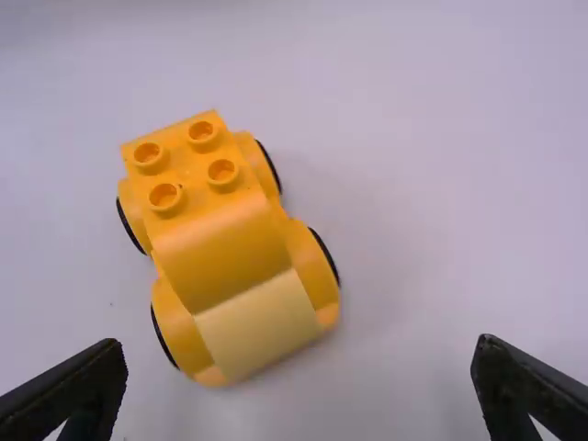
1. What's the horizontal offset of the yellow block assembly @ (245, 288) from the tool tip in this view, in cm? Reply in plain English.
The left/right displacement of the yellow block assembly @ (245, 288) relative to the tool tip is 1.5cm left.
2. What would it take, sideways and vertically, for the arm to point at the pale yellow block @ (264, 323), in cm? Reply in plain English.
To line the gripper up with the pale yellow block @ (264, 323), it should move 1.0cm left and 0.2cm up.
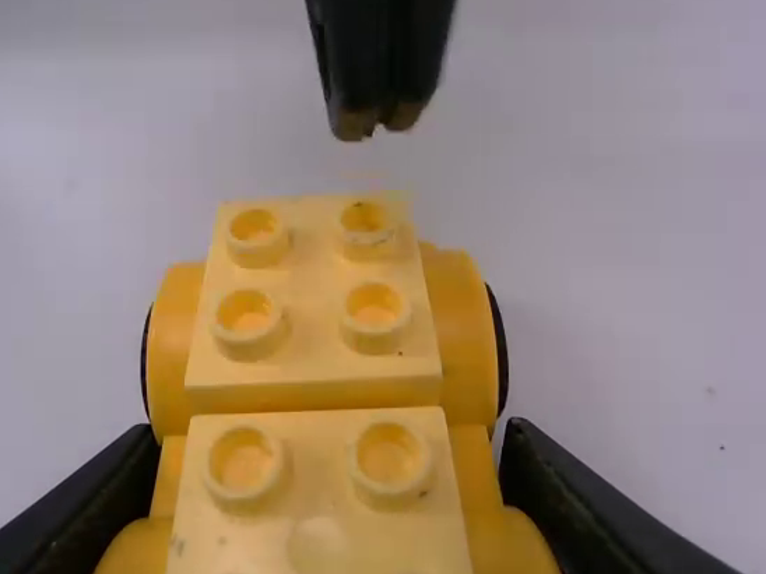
3. What's the horizontal offset of the pale yellow block @ (278, 504) from the tool tip in this view, in cm? Reply in plain English.
The left/right displacement of the pale yellow block @ (278, 504) relative to the tool tip is 0.6cm left.
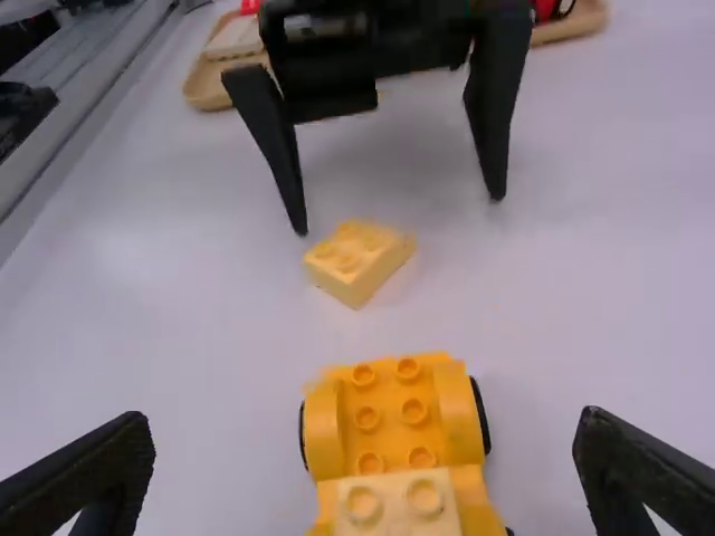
4. What's the horizontal offset of the studded yellow block @ (355, 259) from the tool tip in this view, in cm? Reply in plain English.
The left/right displacement of the studded yellow block @ (355, 259) relative to the tool tip is 0.3cm left.
